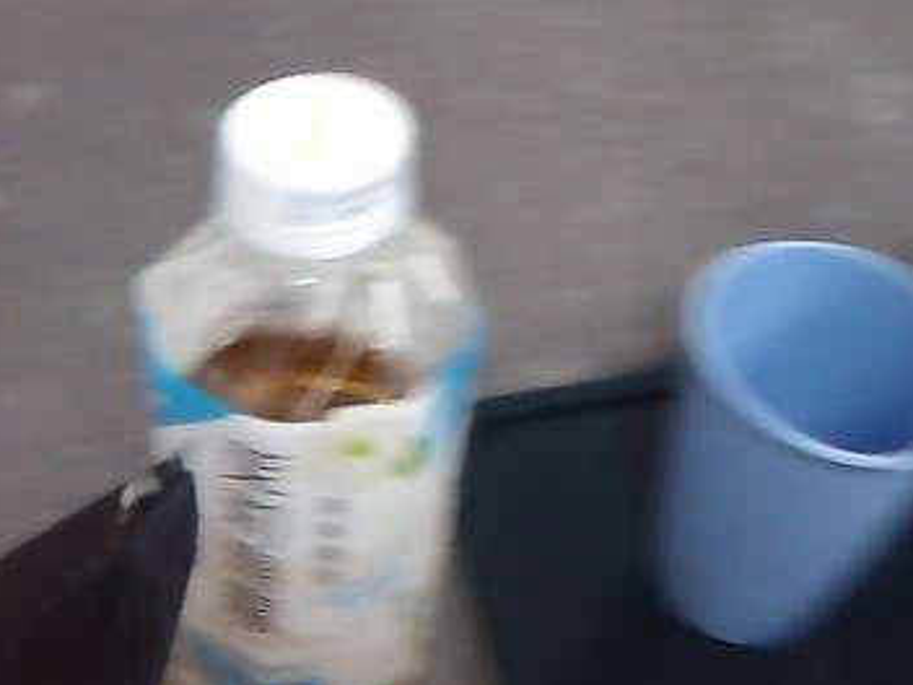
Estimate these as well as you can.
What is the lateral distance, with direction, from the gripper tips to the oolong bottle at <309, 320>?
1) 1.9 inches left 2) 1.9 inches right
1

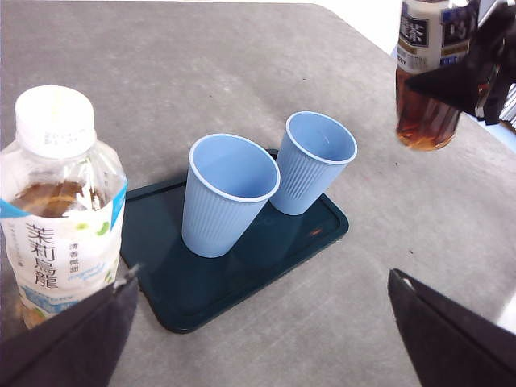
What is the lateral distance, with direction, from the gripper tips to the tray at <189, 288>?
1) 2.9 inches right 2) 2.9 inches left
2

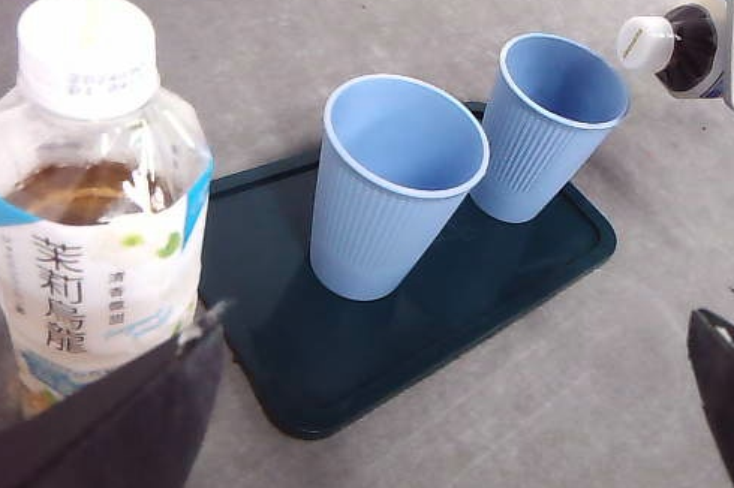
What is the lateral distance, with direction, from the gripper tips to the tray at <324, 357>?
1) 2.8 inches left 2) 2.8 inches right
1

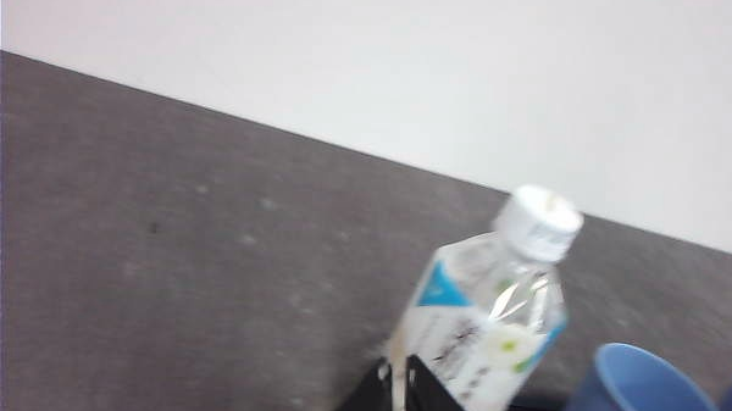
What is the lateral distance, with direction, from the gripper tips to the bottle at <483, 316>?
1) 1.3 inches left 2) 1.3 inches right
2

